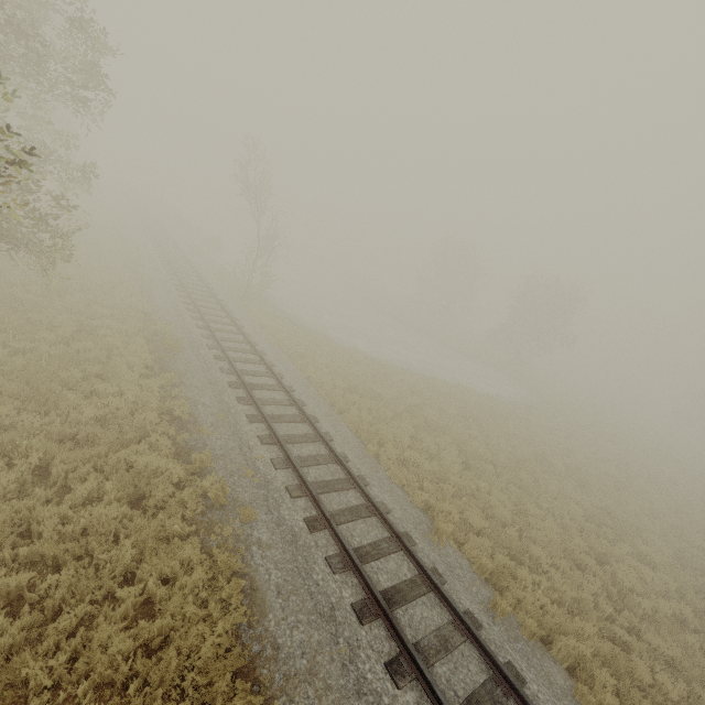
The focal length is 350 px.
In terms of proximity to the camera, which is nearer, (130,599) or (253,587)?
(130,599)

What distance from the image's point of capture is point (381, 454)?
12219 mm

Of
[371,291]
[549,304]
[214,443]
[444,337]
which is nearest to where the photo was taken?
[214,443]

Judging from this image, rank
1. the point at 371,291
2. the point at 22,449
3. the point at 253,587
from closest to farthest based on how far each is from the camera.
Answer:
1. the point at 253,587
2. the point at 22,449
3. the point at 371,291

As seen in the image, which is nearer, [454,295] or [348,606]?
[348,606]

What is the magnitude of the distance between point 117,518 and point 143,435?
2.61 metres

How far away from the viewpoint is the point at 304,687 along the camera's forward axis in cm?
516

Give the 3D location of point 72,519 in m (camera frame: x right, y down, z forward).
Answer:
(-5.11, 3.04, 6.43)

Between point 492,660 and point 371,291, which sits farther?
point 371,291

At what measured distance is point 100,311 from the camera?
45.4ft

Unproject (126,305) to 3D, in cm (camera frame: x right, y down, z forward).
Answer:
(-948, -196, 1477)

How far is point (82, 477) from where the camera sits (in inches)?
287

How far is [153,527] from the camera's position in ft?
22.6

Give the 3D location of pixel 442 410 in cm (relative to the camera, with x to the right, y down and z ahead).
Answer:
(502, 323, 1970)

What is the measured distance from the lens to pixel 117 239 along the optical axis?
25312mm

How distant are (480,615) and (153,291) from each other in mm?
18762

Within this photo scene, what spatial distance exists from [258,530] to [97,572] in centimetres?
273

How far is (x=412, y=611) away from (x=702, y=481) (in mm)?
32016

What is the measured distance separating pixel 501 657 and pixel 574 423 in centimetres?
2600

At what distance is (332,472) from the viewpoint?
32.2ft

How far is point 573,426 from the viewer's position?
1059 inches

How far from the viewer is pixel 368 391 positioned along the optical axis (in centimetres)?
1756

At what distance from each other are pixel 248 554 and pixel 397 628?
118 inches
